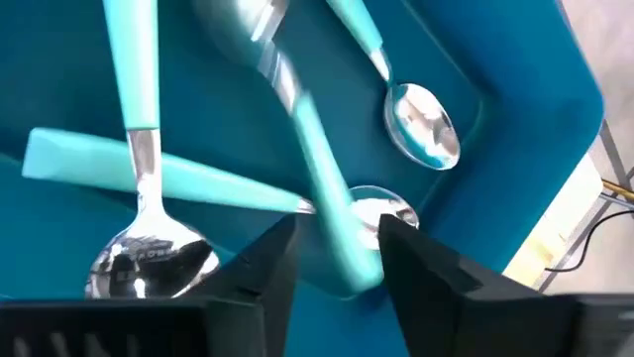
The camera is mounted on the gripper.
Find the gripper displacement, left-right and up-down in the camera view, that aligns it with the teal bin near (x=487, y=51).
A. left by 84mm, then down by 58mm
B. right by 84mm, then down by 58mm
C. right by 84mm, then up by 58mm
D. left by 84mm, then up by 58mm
C

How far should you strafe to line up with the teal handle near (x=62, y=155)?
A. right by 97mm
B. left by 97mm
B

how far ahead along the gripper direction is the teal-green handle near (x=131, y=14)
16mm

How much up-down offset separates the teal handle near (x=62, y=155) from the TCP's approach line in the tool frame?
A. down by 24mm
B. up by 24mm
B

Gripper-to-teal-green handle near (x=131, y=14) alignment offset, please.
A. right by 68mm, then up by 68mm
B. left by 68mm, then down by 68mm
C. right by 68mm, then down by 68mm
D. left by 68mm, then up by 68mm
D

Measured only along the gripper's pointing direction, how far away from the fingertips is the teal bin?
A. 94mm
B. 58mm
A

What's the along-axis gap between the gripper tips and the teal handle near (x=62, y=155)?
10mm

